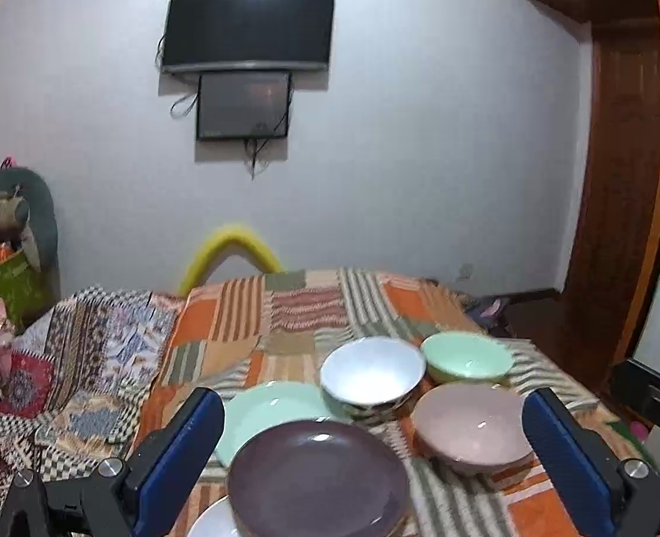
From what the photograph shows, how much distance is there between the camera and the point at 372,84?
155.2cm

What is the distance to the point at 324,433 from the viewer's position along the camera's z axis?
408mm

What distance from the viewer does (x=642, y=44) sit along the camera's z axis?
121.2 cm

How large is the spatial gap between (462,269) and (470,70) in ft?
3.744

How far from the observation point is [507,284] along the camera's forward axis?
215.6 centimetres

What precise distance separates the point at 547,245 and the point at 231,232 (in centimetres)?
197.9

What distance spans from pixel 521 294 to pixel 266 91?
6.532ft

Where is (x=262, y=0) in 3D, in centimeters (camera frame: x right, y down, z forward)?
(-33.5, -115.9, 124.6)

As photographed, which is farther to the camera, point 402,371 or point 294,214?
point 294,214

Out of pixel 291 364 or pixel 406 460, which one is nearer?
pixel 406 460

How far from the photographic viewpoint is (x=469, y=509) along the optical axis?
312 mm

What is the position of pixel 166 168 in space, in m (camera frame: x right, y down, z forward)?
(-0.737, -0.443, 1.464)

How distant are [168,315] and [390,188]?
1.222 meters

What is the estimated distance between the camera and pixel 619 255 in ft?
5.431

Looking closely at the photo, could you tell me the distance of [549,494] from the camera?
308mm

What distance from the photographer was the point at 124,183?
1.431 meters

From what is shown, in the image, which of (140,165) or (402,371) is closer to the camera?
(402,371)
